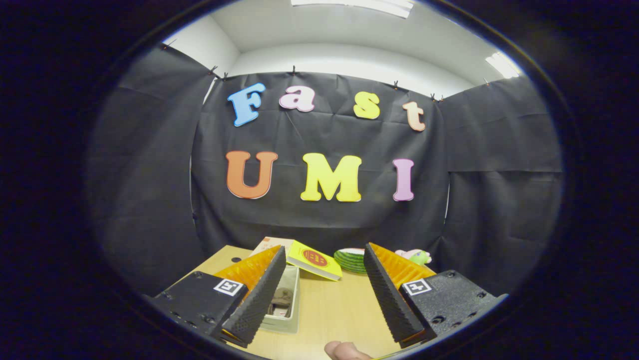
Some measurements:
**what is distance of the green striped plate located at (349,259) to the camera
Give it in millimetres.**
Its depth is about 641mm.

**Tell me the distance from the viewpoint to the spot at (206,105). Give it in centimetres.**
Close to 83.6cm.

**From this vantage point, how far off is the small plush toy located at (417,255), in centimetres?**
That's 59.9cm.

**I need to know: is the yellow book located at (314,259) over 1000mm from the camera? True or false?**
False.

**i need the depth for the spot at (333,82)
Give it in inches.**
Approximately 38.6in.

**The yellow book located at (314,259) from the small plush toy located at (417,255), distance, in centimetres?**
~49.1cm

